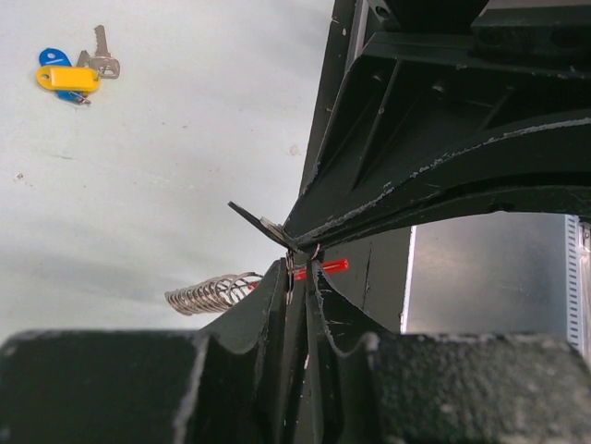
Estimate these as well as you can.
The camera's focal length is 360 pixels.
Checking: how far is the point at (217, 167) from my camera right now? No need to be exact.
371 millimetres
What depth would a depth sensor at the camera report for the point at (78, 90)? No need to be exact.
319 millimetres
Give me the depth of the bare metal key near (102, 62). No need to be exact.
335 millimetres
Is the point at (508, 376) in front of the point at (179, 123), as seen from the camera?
yes
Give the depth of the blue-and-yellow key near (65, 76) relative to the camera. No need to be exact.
314 millimetres
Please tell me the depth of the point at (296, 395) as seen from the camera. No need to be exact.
370 millimetres
